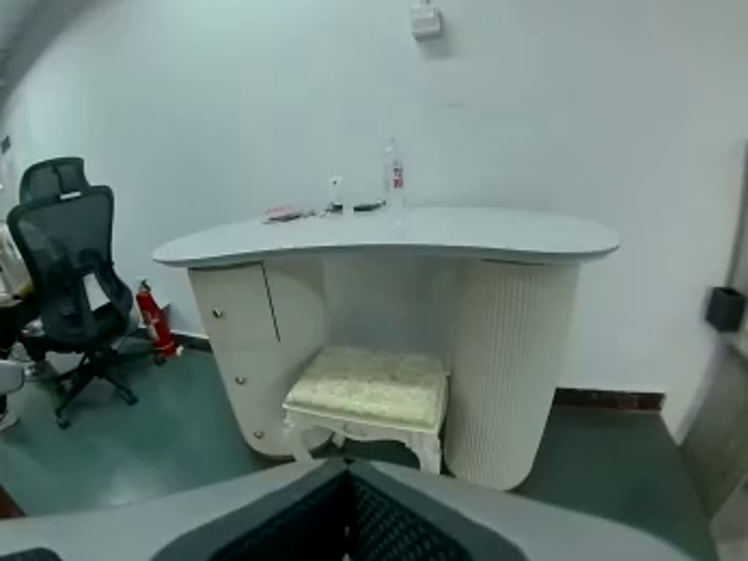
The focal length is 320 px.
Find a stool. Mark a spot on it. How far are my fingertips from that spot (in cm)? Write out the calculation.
Where the fingertips would meet: pixel (324, 458), depth ≈ 10.7 cm
Stool: pixel (369, 391), depth ≈ 70.5 cm
Forward = object depth - fingertip depth = 70.5 - 10.7 = 59.8 cm
Right of the fingertips ≈ 6.2 cm
Down from the fingertips ≈ 13.8 cm
Straight-line distance = √(forward² + right² + down²) = √(59.8² + 6.2² + 13.8²) = 61.7 cm
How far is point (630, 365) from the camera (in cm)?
93.5
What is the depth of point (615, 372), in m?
0.967
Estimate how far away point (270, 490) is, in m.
0.087
